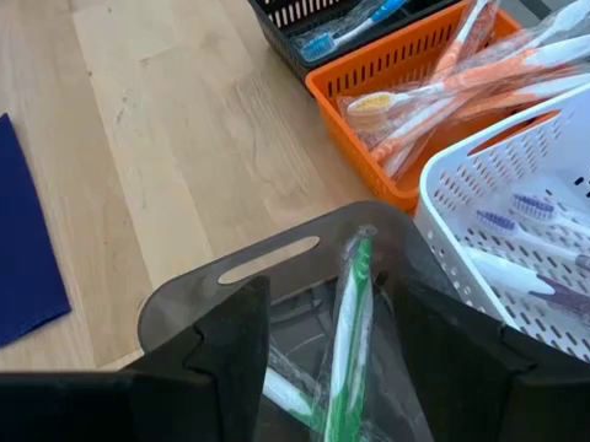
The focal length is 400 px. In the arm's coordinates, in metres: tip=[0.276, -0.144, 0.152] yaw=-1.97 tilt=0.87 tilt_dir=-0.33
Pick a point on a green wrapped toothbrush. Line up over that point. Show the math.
Green wrapped toothbrush: pixel (350, 322)
Spot straight below the gripper: (328, 364)
Gap right in the image ≈ 0.013 m
Gap up in the image ≈ 0.021 m
Image right, in the arm's axes = (cos(yaw), sin(yaw)) = (cos(-1.97), sin(-1.97)) = (-0.389, -0.921)
Image up, in the arm's axes = (-sin(yaw), cos(yaw)) = (0.921, -0.389)
Move = gap right × image right + gap up × image up = 0.013 × (-0.389, -0.921) + 0.021 × (0.921, -0.389) = (0.014, -0.020) m
Goal = tip + move = (0.276, -0.144) + (0.014, -0.020) = (0.290, -0.164) m
Length of the move = √(0.014² + (-0.020)²) = 0.024 m
Lined up before moving (within 0.02 m)? 0.024 ≥ 0.02, so no
